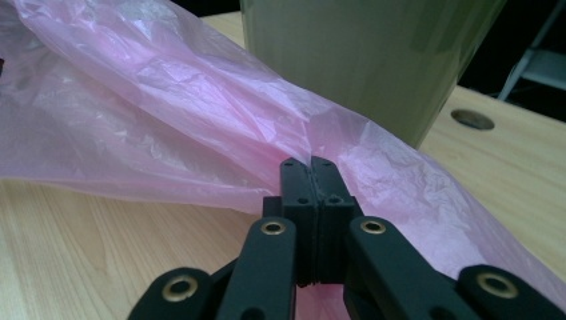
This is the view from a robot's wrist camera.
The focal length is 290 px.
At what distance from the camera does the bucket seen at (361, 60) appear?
173 mm
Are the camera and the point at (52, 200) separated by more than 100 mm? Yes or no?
yes
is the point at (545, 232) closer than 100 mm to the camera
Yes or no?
no
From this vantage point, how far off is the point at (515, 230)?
222 mm
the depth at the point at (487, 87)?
1737 mm
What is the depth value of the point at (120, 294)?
169 mm
